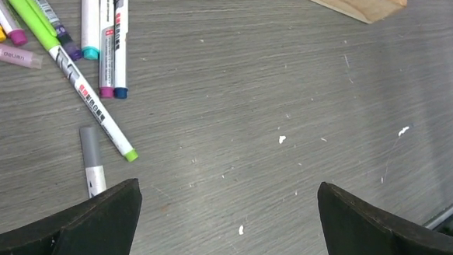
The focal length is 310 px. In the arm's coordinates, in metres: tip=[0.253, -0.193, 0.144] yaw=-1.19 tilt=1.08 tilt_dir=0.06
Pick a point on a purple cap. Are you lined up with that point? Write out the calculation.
Purple cap: at (18, 36)
Where the gripper would land if lowered vertically: (153, 185)
Gap right in the image ≈ -0.102 m
Gap up in the image ≈ 0.101 m
Image right, in the arm's axes = (cos(yaw), sin(yaw)) = (cos(-1.19), sin(-1.19)) = (0.372, -0.928)
Image up, in the arm's axes = (-sin(yaw), cos(yaw)) = (0.928, 0.372)
Move = gap right × image right + gap up × image up = -0.102 × (0.372, -0.928) + 0.101 × (0.928, 0.372) = (0.056, 0.132) m
New position = tip + move = (0.253, -0.193) + (0.056, 0.132) = (0.309, -0.061) m
Distance to move = √(0.056² + 0.132²) = 0.143 m
Lined up (within 0.02 m)? 0.143 ≥ 0.02, so no
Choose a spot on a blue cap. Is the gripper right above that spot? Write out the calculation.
Blue cap: at (120, 92)
Where the gripper would land if lowered vertically: (153, 185)
Gap right in the image ≈ -0.033 m
Gap up in the image ≈ 0.074 m
Image right, in the arm's axes = (cos(yaw), sin(yaw)) = (cos(-1.19), sin(-1.19)) = (0.372, -0.928)
Image up, in the arm's axes = (-sin(yaw), cos(yaw)) = (0.928, 0.372)
Move = gap right × image right + gap up × image up = -0.033 × (0.372, -0.928) + 0.074 × (0.928, 0.372) = (0.056, 0.058) m
New position = tip + move = (0.253, -0.193) + (0.056, 0.058) = (0.309, -0.135) m
Distance to move = √(0.056² + 0.058²) = 0.081 m
Lined up (within 0.02 m)? 0.081 ≥ 0.02, so no
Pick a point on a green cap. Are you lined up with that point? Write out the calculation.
Green cap: at (25, 5)
Where the gripper would land if lowered vertically: (153, 185)
Gap right in the image ≈ -0.099 m
Gap up in the image ≈ 0.124 m
Image right, in the arm's axes = (cos(yaw), sin(yaw)) = (cos(-1.19), sin(-1.19)) = (0.372, -0.928)
Image up, in the arm's axes = (-sin(yaw), cos(yaw)) = (0.928, 0.372)
Move = gap right × image right + gap up × image up = -0.099 × (0.372, -0.928) + 0.124 × (0.928, 0.372) = (0.078, 0.138) m
New position = tip + move = (0.253, -0.193) + (0.078, 0.138) = (0.331, -0.055) m
Distance to move = √(0.078² + 0.138²) = 0.159 m
Lined up (within 0.02 m)? 0.159 ≥ 0.02, so no
